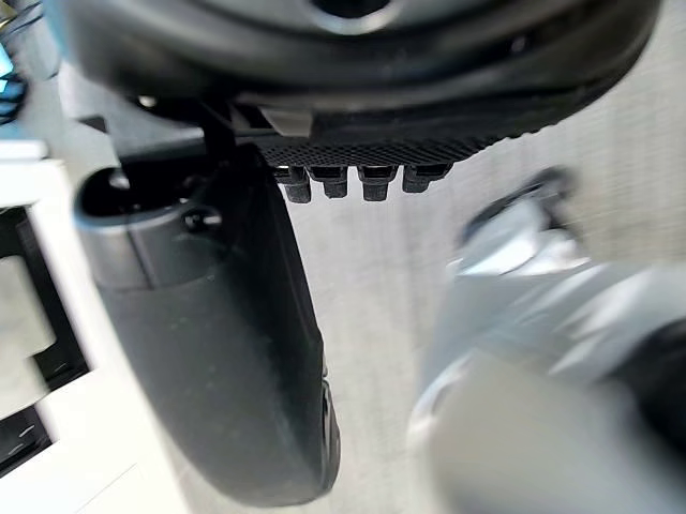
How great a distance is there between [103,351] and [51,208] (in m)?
0.478

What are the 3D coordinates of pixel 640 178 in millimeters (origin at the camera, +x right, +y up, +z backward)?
(455, 129, -503)

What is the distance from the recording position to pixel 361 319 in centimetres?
79.4

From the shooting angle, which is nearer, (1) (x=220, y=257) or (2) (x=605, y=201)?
(1) (x=220, y=257)

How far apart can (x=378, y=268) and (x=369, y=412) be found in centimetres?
40.9

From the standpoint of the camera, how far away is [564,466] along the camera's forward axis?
0.136 metres

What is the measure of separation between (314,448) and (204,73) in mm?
70

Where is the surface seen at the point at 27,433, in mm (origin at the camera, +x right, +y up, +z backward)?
(-888, -478, -897)

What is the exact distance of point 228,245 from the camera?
4.9cm

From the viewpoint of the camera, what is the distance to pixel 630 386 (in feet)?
0.504

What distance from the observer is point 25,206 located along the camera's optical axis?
3.080 feet

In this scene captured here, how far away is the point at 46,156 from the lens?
41.49 inches

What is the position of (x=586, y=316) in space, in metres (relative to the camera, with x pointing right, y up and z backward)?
(0.153, -0.035, -0.208)

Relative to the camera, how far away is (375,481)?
93.2cm

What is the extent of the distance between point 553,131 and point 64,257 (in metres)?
1.312

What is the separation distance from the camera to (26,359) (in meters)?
0.905

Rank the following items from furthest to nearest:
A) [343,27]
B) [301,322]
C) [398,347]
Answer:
[398,347] → [301,322] → [343,27]

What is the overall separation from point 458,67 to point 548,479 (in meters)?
0.165

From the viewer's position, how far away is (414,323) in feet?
2.413

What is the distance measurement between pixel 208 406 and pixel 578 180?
0.646 meters

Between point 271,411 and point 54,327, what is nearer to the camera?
point 271,411

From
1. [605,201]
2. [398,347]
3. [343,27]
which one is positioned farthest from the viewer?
[398,347]

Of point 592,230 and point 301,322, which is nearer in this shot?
point 301,322
